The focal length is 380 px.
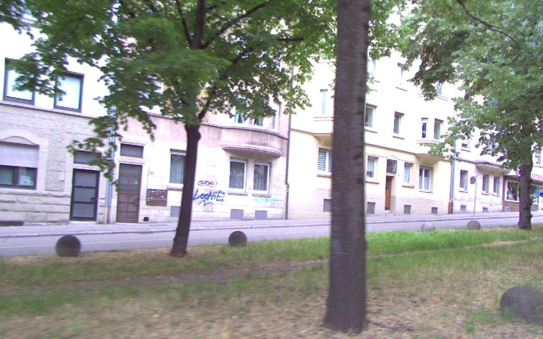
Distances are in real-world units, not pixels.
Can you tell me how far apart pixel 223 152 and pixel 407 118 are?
15.1m

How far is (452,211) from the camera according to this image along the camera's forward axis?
2964 centimetres

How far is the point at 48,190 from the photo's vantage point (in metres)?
15.4

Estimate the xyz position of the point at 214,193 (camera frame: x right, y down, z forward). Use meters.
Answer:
(-2.89, 1.20, 19.53)

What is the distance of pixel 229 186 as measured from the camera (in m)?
20.2

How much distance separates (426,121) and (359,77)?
27.4 m

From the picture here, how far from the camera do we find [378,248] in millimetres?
9178

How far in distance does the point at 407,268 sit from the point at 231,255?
3314 millimetres

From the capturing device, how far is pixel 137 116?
6784mm

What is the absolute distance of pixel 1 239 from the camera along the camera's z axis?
1116cm

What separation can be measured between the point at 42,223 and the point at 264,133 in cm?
1109

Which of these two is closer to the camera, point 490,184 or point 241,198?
point 241,198

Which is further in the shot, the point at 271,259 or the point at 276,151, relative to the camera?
the point at 276,151

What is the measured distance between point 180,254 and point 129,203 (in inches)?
426

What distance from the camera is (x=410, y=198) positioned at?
28.2 m

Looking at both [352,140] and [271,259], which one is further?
[271,259]

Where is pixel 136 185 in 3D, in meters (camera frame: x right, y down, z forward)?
(-6.26, 0.73, 17.63)

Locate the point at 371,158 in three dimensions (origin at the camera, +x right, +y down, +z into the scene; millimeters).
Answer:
(6782, -704, 26475)

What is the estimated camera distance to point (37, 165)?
15.3 m

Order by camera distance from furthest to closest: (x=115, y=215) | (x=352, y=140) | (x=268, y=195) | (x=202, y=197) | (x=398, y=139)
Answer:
(x=398, y=139), (x=268, y=195), (x=202, y=197), (x=115, y=215), (x=352, y=140)

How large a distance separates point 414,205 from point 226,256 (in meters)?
23.9

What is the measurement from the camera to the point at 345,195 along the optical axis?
341 cm

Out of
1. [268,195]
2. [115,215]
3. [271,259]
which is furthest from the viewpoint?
[268,195]
